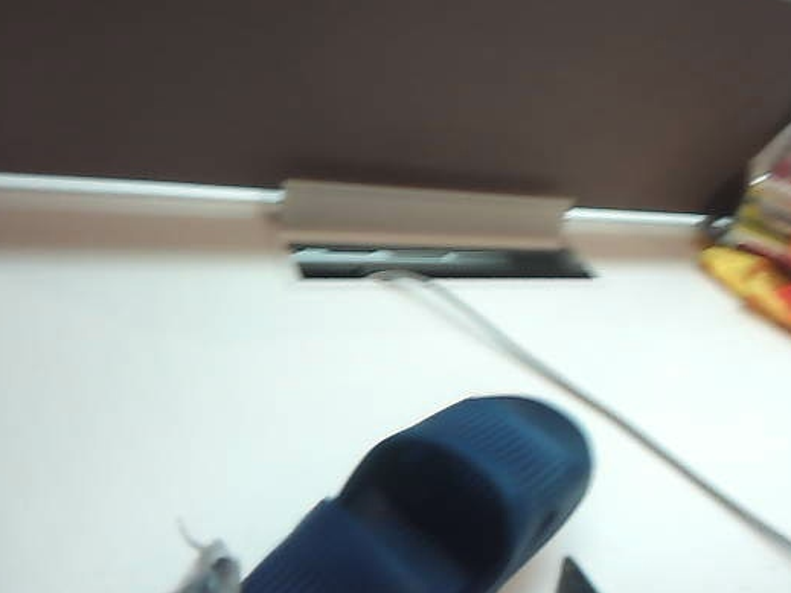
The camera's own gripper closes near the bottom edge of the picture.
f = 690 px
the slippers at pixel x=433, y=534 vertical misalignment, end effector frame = down: 22.0 cm
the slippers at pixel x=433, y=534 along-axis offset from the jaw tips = 21.2 cm
